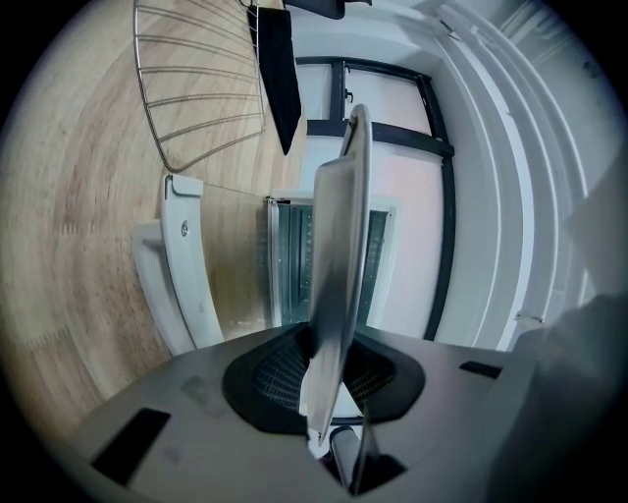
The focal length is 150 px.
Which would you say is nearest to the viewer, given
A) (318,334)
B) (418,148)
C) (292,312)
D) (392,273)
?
(318,334)

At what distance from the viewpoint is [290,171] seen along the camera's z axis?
1.408 feet

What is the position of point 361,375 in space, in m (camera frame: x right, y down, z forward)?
(0.025, 0.069, 0.065)

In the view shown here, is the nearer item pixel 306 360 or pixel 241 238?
pixel 306 360

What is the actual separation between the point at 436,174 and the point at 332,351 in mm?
1315

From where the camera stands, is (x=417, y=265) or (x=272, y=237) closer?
(x=272, y=237)

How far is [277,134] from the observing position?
28.6 cm

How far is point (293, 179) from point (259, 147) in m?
0.26

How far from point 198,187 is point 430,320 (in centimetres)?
137.3

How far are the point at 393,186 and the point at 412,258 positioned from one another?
0.51 metres

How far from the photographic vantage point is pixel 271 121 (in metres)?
0.25

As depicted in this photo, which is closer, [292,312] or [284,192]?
[284,192]

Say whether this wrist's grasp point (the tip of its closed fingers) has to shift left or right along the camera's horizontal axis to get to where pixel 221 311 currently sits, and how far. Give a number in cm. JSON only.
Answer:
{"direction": "left", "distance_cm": 13.4}

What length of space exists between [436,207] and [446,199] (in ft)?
0.37

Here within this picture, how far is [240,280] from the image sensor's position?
0.716ft

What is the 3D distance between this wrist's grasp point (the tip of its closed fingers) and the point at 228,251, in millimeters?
156

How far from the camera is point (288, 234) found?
341 mm

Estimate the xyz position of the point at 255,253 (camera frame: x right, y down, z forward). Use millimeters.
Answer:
(-112, 6, 263)

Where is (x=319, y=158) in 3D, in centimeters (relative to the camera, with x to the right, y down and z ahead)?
(2.1, -60.5, 88.3)

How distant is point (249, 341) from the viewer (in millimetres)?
69

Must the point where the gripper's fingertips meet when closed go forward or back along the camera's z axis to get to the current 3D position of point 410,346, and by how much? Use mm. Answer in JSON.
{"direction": "back", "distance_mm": 54}

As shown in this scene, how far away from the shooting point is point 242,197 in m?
0.20

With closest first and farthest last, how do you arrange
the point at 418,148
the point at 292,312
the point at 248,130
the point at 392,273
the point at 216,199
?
the point at 216,199 < the point at 248,130 < the point at 392,273 < the point at 292,312 < the point at 418,148

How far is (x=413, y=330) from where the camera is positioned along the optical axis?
924 millimetres

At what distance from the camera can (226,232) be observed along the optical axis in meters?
0.18

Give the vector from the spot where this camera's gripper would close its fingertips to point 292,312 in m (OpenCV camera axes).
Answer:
(-0.072, 0.118, 0.280)

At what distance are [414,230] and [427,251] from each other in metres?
0.18
